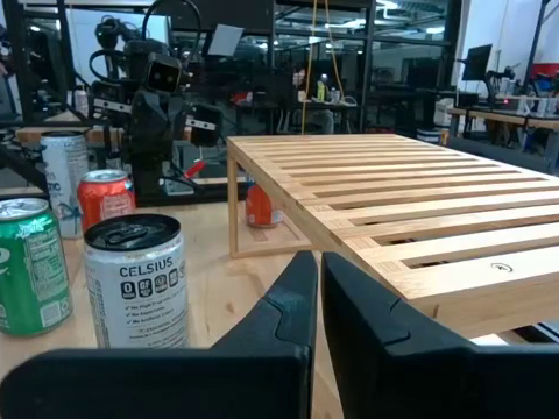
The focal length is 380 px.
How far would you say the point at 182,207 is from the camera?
706 mm

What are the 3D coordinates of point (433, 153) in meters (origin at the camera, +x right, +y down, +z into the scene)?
(0.175, -0.064, 0.422)

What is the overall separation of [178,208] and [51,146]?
0.23 meters

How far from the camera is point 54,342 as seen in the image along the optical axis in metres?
0.35

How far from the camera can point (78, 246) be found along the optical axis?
542 millimetres

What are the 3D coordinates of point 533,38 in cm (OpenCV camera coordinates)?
(265.4, -177.8, 379.6)

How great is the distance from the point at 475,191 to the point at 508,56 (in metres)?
4.81

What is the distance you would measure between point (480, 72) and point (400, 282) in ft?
13.56

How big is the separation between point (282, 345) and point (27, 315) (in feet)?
1.29

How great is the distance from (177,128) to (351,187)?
0.35 metres

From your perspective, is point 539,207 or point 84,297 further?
point 84,297

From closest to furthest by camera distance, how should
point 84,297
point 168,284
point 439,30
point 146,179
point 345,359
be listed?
1. point 345,359
2. point 168,284
3. point 84,297
4. point 146,179
5. point 439,30

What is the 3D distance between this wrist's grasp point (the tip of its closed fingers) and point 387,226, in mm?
113

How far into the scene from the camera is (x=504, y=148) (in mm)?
3209

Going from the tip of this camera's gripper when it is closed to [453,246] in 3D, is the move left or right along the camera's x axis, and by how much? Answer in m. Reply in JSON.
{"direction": "right", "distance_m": 0.074}

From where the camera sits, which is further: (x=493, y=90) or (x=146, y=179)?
(x=493, y=90)

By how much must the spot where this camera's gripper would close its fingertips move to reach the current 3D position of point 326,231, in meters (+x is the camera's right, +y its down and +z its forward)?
(0.013, -0.005, 0.102)

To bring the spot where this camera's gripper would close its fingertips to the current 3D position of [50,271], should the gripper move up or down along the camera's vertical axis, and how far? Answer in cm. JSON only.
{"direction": "down", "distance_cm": 4.2}

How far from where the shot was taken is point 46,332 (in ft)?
1.21

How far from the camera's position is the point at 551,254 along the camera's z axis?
0.600ft

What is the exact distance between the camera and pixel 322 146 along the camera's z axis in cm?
44.1

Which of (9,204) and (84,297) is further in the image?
(84,297)

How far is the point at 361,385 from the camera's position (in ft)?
0.23

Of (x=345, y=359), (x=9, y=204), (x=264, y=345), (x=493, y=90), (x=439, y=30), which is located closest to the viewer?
(x=264, y=345)

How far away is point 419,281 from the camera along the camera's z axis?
0.15 meters

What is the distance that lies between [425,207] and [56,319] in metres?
0.36

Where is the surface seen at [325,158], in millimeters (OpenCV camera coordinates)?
(46, -50, 370)
